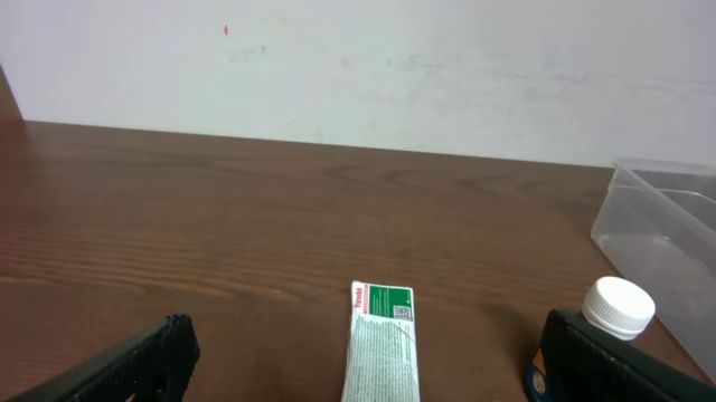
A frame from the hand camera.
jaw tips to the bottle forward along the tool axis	80 mm
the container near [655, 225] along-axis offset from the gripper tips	230 mm
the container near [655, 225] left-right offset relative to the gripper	281 mm right
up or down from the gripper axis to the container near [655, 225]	down
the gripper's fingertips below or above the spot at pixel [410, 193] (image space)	below
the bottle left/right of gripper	right
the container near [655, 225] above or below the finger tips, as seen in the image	above
